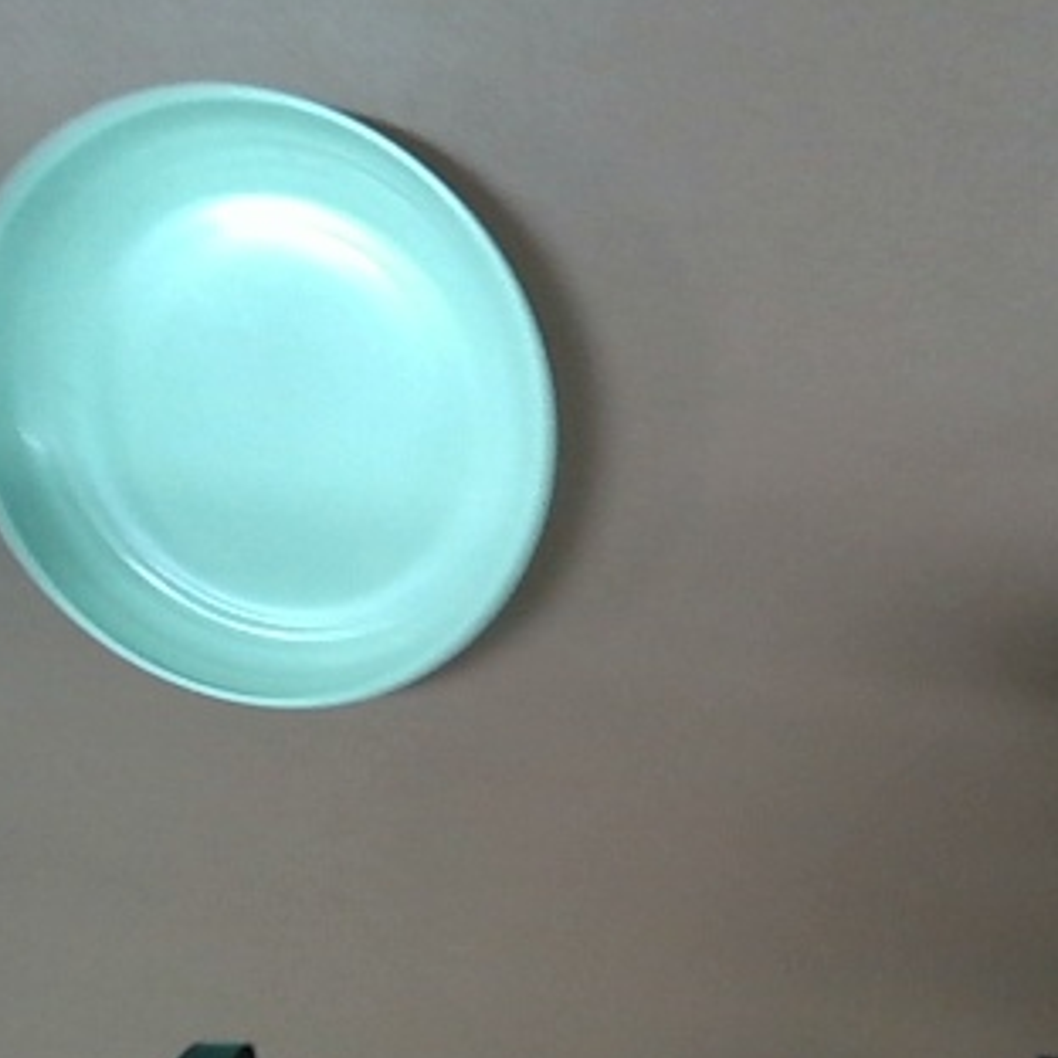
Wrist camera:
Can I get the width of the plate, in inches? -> 7.9 in
